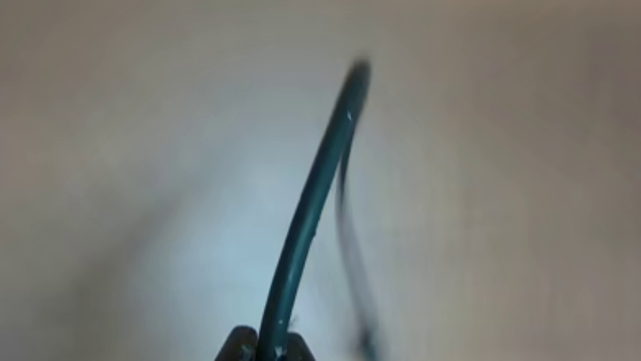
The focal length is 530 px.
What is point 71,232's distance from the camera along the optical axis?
1.093ft

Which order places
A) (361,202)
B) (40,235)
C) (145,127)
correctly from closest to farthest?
(40,235) → (145,127) → (361,202)

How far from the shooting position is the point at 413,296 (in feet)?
1.272

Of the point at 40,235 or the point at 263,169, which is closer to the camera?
the point at 40,235

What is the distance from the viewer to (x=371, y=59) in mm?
421

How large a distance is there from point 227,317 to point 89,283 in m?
0.091

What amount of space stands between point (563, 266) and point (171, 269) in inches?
11.60

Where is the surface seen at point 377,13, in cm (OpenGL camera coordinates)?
(4.5, 13.5, -43.2)

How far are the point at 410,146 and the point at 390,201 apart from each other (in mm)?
46

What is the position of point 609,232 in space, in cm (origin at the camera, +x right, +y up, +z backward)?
(22.9, -4.1, -44.4)

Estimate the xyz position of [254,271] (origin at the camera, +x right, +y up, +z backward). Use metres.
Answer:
(-0.045, -0.061, -0.360)

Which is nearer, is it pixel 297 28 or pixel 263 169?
pixel 263 169

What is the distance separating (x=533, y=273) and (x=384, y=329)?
5.03 inches

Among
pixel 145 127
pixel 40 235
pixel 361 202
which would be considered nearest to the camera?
pixel 40 235

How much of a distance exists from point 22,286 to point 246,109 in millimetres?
189

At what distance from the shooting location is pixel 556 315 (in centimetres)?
41.5

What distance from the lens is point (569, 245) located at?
432 millimetres

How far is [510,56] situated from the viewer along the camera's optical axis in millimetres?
457

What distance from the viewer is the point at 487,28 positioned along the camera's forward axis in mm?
458

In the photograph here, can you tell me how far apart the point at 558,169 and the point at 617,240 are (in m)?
0.072

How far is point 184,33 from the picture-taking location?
38.4 centimetres

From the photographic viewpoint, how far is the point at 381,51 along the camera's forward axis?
1.395 ft
